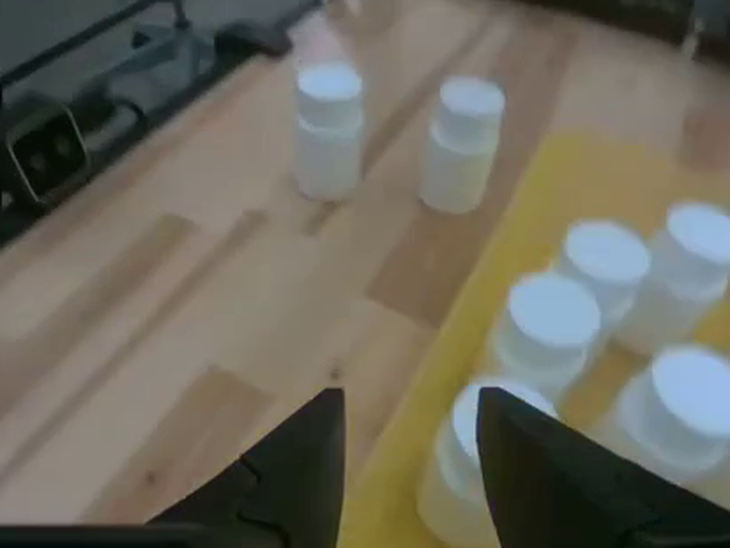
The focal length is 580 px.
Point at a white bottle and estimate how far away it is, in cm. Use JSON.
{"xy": [463, 140], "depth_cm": 31.2}
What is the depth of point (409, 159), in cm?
38.3
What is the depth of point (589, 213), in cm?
31.8
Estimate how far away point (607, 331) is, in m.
0.25
